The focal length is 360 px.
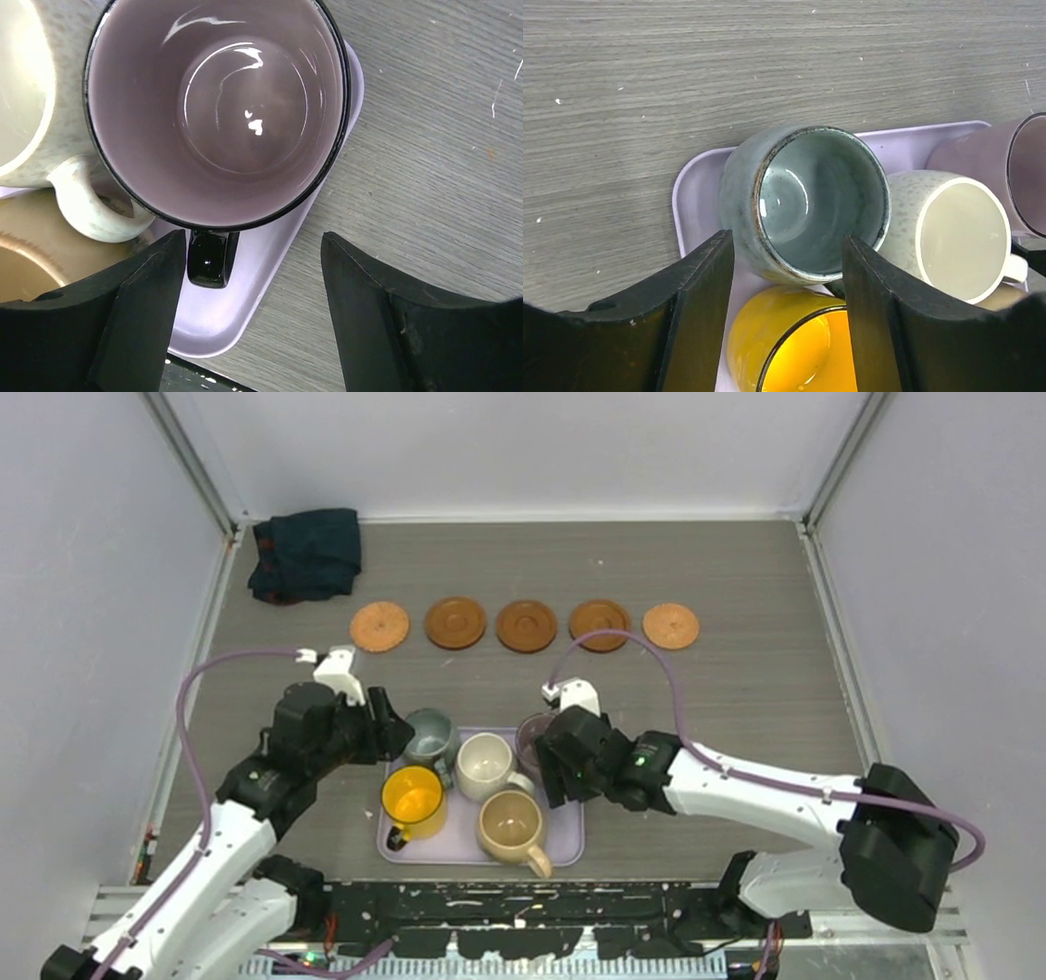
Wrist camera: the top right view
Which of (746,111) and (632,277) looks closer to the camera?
(632,277)

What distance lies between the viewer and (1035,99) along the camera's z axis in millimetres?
379

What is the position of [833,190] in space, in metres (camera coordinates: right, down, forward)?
(0.032, -0.004, 0.238)

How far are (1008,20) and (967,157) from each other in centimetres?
20.7

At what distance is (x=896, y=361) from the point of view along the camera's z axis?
7.1 cm

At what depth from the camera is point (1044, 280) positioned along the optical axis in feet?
1.21

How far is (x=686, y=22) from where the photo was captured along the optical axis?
25.2 centimetres

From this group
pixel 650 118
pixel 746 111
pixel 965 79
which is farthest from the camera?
pixel 965 79

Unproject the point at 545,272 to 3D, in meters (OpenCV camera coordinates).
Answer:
(-0.142, 0.045, 0.215)

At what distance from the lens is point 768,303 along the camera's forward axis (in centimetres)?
22.0

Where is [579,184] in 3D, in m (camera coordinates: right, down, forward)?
(-0.126, -0.007, 0.224)

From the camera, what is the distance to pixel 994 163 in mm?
243

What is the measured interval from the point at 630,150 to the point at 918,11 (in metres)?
0.28

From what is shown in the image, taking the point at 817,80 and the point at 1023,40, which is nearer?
the point at 817,80

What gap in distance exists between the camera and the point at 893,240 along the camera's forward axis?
21.5cm

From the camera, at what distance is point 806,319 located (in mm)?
178

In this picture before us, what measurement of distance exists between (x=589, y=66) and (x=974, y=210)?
26.2cm

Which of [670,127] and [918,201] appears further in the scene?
[670,127]

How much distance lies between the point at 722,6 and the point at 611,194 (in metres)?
0.15

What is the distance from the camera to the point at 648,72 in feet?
0.79

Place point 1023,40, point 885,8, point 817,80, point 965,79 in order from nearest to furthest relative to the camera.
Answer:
point 817,80 → point 885,8 → point 965,79 → point 1023,40

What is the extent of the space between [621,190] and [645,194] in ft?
0.05

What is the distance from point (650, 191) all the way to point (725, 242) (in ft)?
0.42
